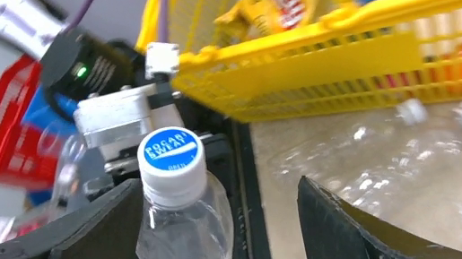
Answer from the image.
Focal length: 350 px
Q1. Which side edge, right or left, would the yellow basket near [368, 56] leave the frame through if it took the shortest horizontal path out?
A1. right

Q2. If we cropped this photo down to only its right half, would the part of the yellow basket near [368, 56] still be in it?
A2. yes

